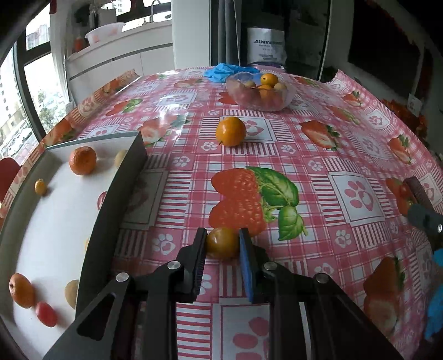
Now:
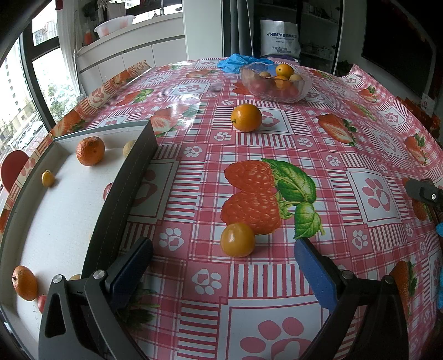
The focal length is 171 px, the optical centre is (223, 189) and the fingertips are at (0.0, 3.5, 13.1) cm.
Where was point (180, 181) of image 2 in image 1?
[169, 189]
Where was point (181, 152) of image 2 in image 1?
[170, 162]
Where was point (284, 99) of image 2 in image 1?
[268, 108]
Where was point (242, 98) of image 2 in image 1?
[228, 107]
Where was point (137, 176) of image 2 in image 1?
[129, 185]
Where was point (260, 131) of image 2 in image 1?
[245, 140]
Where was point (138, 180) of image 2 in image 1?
[130, 189]
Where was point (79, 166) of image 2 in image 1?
[72, 175]
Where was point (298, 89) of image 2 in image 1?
[281, 98]
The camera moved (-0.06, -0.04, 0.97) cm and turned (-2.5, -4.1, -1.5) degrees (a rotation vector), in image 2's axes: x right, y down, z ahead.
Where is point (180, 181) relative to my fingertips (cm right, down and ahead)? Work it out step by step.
In image 1: (169, 189)
Lens distortion: small
Corrected for the turn = (169, 189) rotated by (2.5, 4.1, 1.5) degrees = (182, 180)
Shift in x = 182 − 180 = 2 px, too small to triangulate
Estimated depth ≈ 14.9 cm
Right of the camera ≈ -3.9 cm
Down from the camera ≈ -0.7 cm
Offset = (right, down, depth) − fingertips = (-3.9, -0.7, 14.9) − (0.0, 3.5, 13.1) = (-3.9, -4.2, 1.8) cm
Between the fingers? no
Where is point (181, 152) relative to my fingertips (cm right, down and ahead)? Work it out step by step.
In image 1: (170, 162)
Lens distortion: small
Corrected for the turn = (170, 162) rotated by (2.5, 4.1, 1.5) degrees = (184, 154)
Shift in x = 184 − 181 = 3 px, too small to triangulate
Estimated depth ≈ 17.2 cm
Right of the camera ≈ -4.4 cm
Down from the camera ≈ -3.8 cm
Offset = (right, down, depth) − fingertips = (-4.4, -3.8, 17.2) − (0.0, 3.5, 13.1) = (-4.4, -7.3, 4.1) cm
Between the fingers? no
